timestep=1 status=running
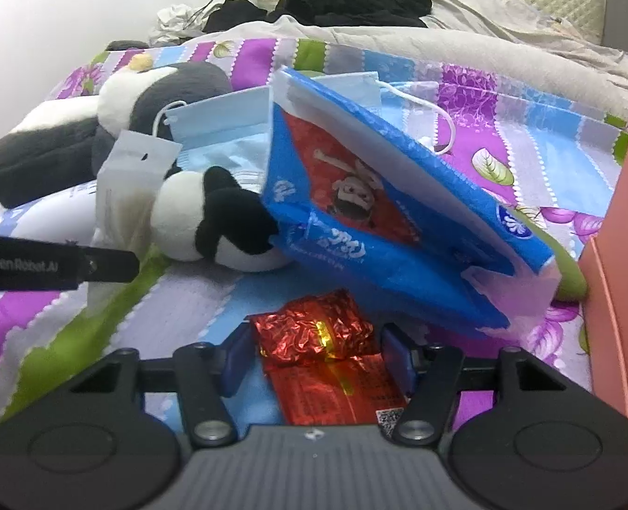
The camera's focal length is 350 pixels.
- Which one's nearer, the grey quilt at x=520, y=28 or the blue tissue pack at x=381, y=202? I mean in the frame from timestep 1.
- The blue tissue pack.
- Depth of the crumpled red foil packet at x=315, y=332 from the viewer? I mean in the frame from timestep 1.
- 0.137 m.
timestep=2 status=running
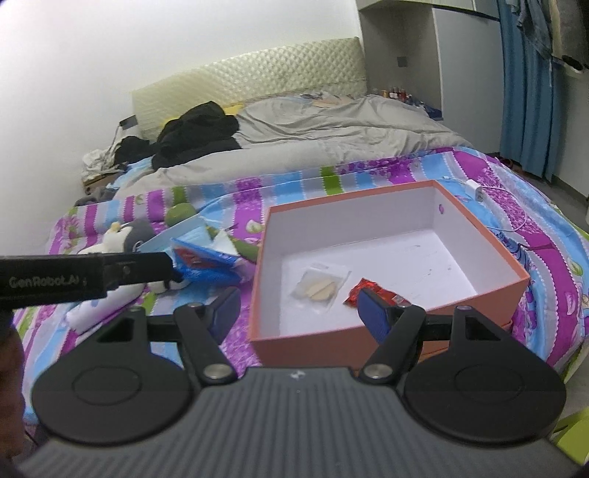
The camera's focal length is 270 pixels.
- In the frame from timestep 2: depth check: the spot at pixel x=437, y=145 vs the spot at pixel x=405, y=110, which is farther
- The spot at pixel x=405, y=110.
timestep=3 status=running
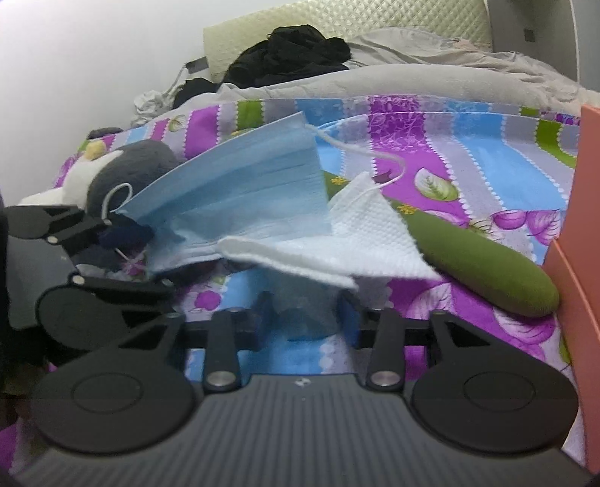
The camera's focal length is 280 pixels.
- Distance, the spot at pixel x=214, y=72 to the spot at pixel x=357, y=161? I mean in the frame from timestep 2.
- 1.549 m.
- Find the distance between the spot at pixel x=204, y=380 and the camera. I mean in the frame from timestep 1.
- 0.076 m.
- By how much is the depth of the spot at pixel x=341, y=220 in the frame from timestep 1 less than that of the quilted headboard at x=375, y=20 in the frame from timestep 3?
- 1.055 m.
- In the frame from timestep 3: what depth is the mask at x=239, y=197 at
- 0.206 m.
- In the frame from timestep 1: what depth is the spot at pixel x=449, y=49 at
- 0.412 m.
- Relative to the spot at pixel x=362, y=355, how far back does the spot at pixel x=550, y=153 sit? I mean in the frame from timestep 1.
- 0.177 m.
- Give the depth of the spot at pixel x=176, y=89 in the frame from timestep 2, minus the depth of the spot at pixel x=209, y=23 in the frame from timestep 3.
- 0.360 m.
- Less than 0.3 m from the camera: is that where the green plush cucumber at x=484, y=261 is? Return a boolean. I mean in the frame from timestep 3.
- True
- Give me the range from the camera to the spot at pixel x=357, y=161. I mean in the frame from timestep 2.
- 0.817 m.
